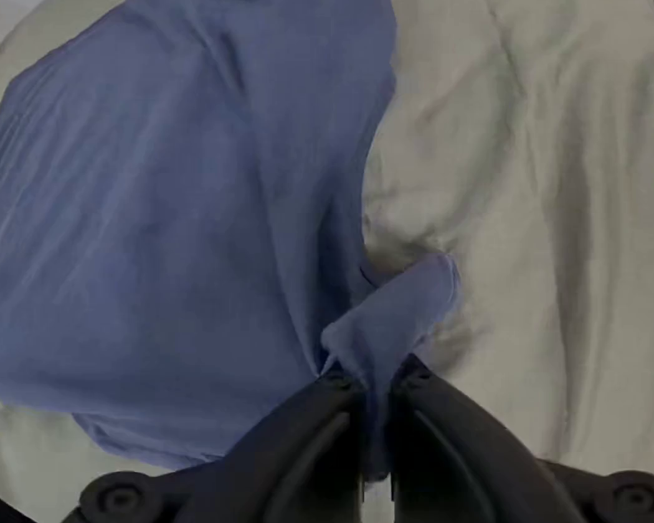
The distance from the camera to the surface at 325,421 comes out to 8.0 centimeters.
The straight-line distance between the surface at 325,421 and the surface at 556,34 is 25.8 centimeters.
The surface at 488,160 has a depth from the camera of 15.9 centimeters.
